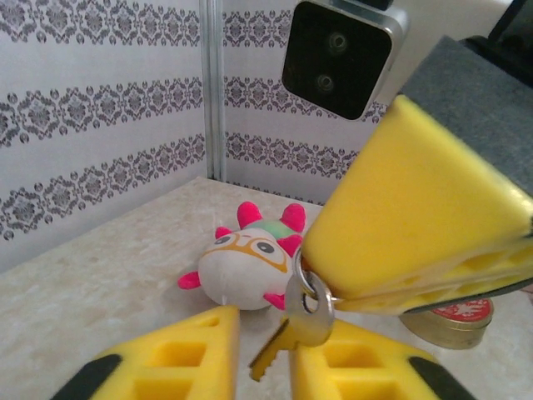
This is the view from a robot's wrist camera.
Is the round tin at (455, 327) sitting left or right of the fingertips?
Right
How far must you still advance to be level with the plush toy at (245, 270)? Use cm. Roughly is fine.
23 cm
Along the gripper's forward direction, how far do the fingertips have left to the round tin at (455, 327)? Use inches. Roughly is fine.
7 in
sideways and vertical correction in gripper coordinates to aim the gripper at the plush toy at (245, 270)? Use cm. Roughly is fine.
Left by 2 cm; down by 16 cm
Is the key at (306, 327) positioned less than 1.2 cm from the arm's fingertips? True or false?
False
